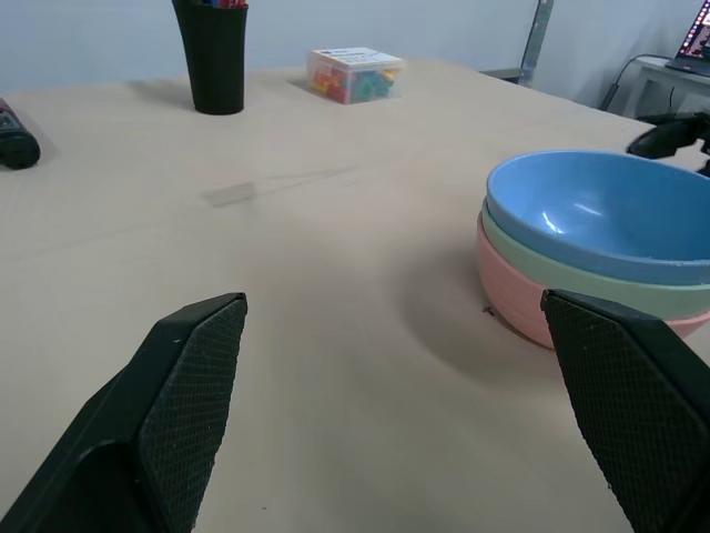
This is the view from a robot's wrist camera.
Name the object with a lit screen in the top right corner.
A laptop
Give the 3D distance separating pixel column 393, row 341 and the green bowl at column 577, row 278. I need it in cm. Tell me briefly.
My estimate is 10.6 centimetres.
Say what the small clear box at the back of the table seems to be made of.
It seems to be made of transparent plastic.
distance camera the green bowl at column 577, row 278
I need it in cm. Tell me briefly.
It's roughly 20.1 centimetres from the lens.
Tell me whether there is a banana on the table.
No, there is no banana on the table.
